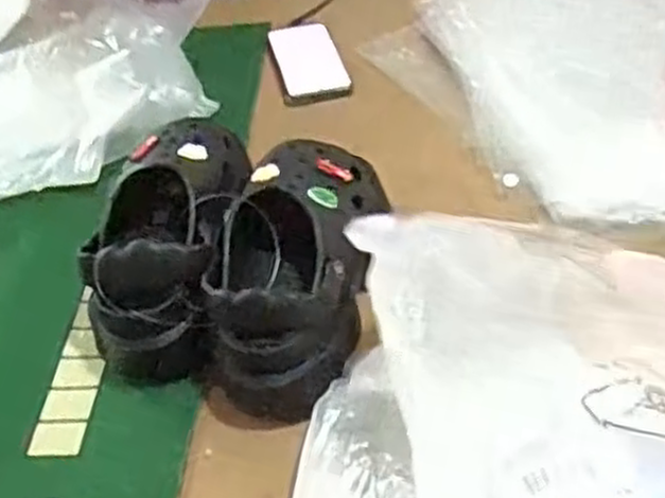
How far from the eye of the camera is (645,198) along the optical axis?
70.9cm

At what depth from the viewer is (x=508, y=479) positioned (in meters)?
0.385

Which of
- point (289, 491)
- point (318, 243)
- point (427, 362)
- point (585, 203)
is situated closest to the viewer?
point (427, 362)

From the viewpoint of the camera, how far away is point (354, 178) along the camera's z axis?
0.712m

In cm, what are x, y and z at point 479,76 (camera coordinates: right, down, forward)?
(14.8, -17.3, 84.7)

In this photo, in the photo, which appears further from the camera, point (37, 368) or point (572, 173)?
point (572, 173)

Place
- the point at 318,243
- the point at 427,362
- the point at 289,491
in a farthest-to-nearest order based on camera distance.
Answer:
1. the point at 318,243
2. the point at 289,491
3. the point at 427,362

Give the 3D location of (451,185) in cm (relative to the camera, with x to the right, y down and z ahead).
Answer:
(10.7, -5.7, 75.4)

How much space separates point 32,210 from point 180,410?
0.924 feet

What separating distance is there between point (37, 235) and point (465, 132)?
417 mm

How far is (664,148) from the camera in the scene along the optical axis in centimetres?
71.2

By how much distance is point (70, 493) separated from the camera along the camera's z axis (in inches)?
23.24

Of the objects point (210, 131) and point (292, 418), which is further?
point (210, 131)

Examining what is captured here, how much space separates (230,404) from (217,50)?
470 millimetres

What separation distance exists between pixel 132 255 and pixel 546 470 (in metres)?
0.346

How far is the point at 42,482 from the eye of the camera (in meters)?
0.601

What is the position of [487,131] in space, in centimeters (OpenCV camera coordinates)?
(14.9, -11.3, 81.1)

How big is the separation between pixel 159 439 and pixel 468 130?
429 millimetres

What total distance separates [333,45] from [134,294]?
0.463 metres

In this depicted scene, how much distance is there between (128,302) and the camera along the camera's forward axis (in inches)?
24.22

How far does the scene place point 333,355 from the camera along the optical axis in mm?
598

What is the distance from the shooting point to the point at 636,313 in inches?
21.95

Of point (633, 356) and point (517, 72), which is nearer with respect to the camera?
point (633, 356)
